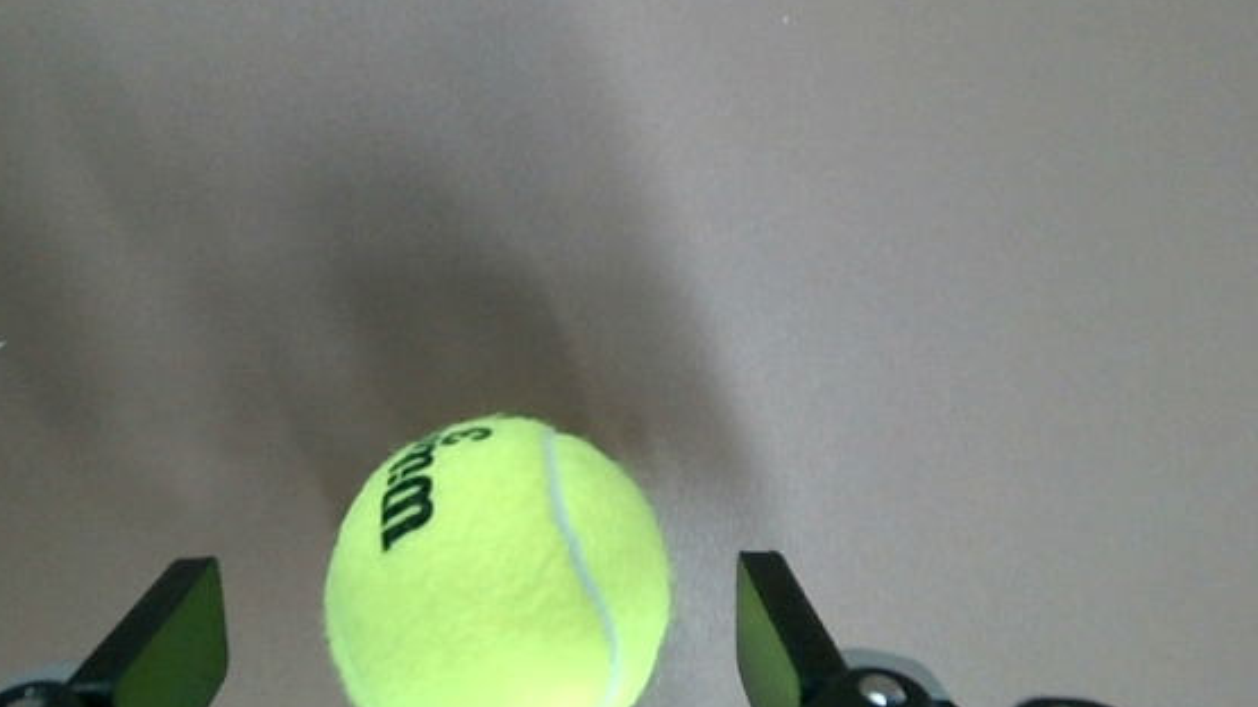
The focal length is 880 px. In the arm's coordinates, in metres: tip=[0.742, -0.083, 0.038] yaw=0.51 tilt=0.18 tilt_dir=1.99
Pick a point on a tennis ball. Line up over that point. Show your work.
Tennis ball: pixel (499, 563)
Where the gripper would land: (480, 619)
Gap right in the image: about 0.005 m
Gap up in the image: about 0.015 m
Image right, in the arm's axes = (cos(yaw), sin(yaw)) = (cos(0.51), sin(0.51)) = (0.873, 0.488)
Image up, in the arm's axes = (-sin(yaw), cos(yaw)) = (-0.488, 0.873)
Move = gap right * image right + gap up * image up = 0.005 * (0.873, 0.488) + 0.015 * (-0.488, 0.873) = (-0.003, 0.016) m
New position = tip + move = (0.742, -0.083) + (-0.003, 0.016) = (0.739, -0.067) m
Length of the move = sqrt((-0.003)^2 + 0.016^2) = 0.016 m
Lined up before the move (within 0.02 m)? 0.016 < 0.02, so yes
